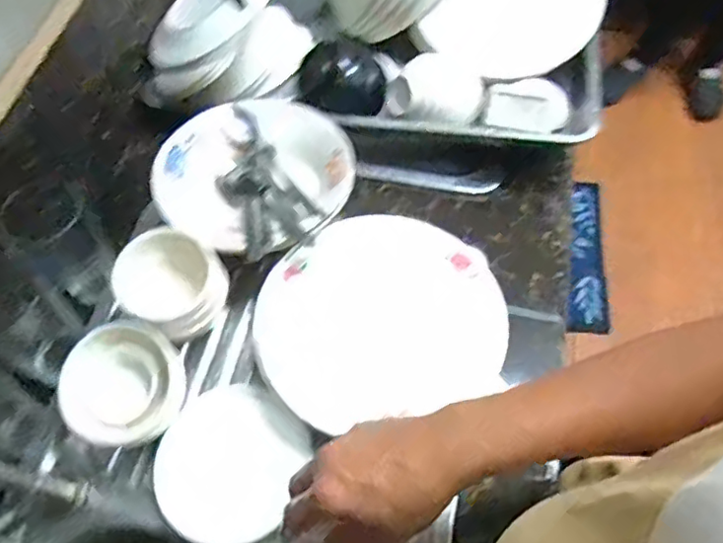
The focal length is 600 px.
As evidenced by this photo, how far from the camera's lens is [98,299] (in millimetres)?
699

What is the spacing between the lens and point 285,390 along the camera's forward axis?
0.574 metres

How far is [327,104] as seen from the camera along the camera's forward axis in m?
0.748

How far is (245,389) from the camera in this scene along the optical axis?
615mm

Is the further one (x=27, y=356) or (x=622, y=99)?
(x=622, y=99)

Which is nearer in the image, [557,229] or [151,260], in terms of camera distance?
[151,260]

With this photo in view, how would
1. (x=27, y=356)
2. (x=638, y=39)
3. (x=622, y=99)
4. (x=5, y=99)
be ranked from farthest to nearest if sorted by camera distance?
1. (x=622, y=99)
2. (x=638, y=39)
3. (x=27, y=356)
4. (x=5, y=99)

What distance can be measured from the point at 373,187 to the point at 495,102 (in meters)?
0.180

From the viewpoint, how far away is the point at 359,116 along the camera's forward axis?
2.397 ft

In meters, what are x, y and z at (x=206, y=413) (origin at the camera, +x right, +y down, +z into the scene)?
(-0.158, 0.144, 0.607)

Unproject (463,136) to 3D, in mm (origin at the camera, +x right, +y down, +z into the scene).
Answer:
(126, -166, 736)

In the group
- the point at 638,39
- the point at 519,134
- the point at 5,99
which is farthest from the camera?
the point at 638,39

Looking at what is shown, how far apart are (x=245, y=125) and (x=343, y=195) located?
18.2 cm

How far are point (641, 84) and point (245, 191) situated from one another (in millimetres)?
1472

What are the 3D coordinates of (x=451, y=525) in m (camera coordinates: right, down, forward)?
(0.083, 0.236, 0.553)

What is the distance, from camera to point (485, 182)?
75.0cm

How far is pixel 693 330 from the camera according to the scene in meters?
0.415

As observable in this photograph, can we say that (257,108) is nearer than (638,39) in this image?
Yes

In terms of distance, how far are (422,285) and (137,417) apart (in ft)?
1.019

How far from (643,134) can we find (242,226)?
156.9 centimetres

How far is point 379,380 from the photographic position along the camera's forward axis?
0.585m

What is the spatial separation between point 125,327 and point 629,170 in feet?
5.763

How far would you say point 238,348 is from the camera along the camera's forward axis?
634 millimetres
